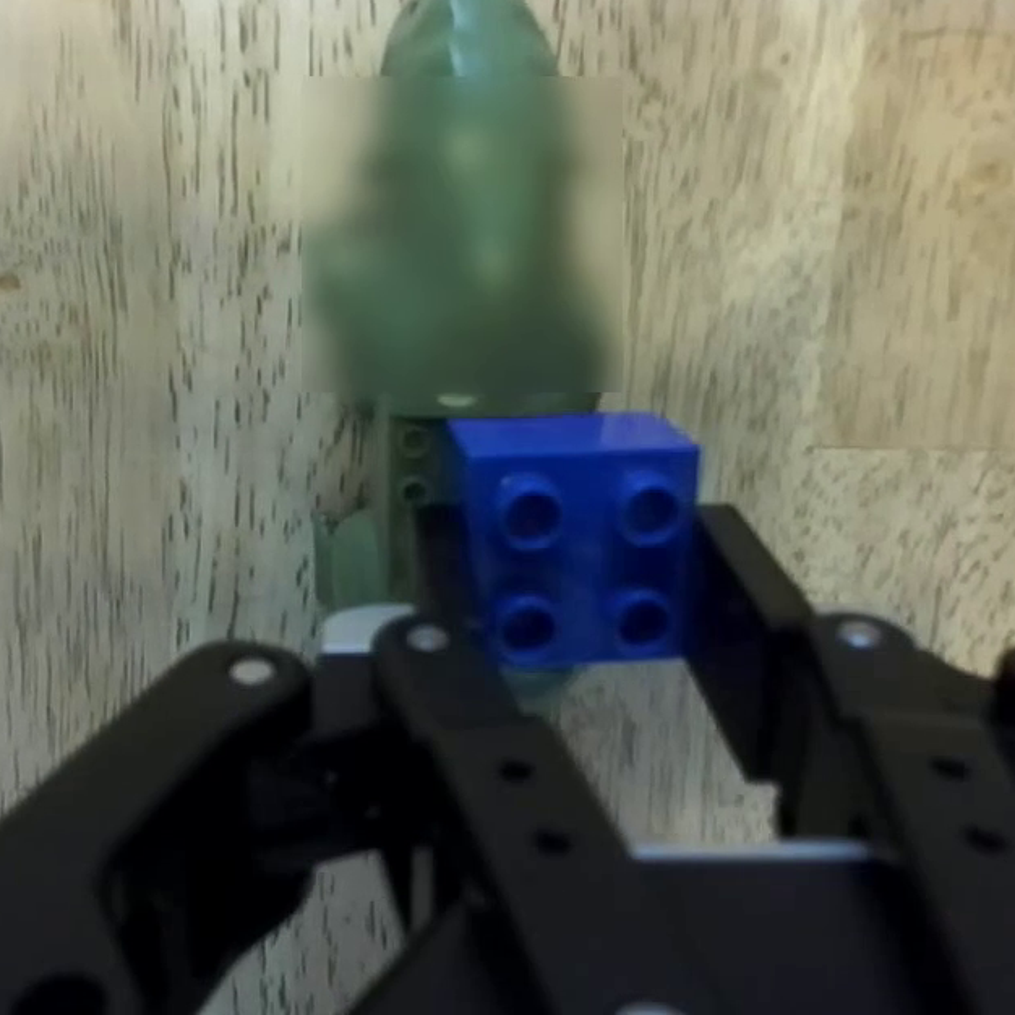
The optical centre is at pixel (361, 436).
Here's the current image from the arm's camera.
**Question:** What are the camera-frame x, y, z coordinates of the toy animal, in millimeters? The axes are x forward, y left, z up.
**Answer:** (169, -15, 29)

